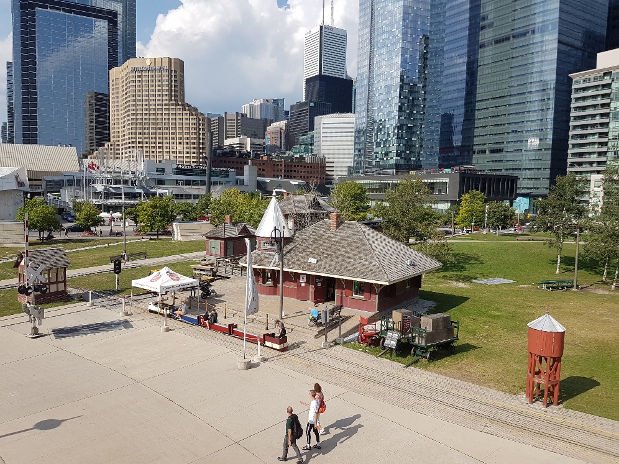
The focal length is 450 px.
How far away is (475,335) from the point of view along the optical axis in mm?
25042

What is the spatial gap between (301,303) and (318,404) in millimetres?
16745

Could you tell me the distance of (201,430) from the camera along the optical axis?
47.5 ft

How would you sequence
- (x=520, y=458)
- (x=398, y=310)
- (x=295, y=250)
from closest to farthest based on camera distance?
(x=520, y=458) < (x=398, y=310) < (x=295, y=250)

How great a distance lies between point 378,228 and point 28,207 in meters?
50.6

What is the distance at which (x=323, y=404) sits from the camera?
548 inches

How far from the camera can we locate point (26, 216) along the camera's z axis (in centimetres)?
2294

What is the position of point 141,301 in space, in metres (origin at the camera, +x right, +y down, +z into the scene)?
(-11.75, 4.87, 31.73)

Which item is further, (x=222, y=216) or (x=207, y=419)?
(x=222, y=216)

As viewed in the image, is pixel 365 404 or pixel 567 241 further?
pixel 567 241

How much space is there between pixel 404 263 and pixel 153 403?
1837 cm

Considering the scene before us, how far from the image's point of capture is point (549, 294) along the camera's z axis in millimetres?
35996

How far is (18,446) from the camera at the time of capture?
1336 centimetres

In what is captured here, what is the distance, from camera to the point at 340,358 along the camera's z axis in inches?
835

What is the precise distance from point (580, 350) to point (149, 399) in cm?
2055

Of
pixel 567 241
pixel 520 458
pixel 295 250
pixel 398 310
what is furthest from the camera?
pixel 567 241

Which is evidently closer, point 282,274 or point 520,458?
point 520,458

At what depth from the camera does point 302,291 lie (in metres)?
30.8

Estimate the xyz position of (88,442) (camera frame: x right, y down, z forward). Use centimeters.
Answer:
(-664, 633, 1364)

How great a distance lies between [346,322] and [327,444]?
1256cm

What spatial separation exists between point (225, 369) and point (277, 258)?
12755 millimetres

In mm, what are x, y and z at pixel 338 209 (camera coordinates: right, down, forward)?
(3973, -3065, 62409)

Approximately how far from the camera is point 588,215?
149 ft
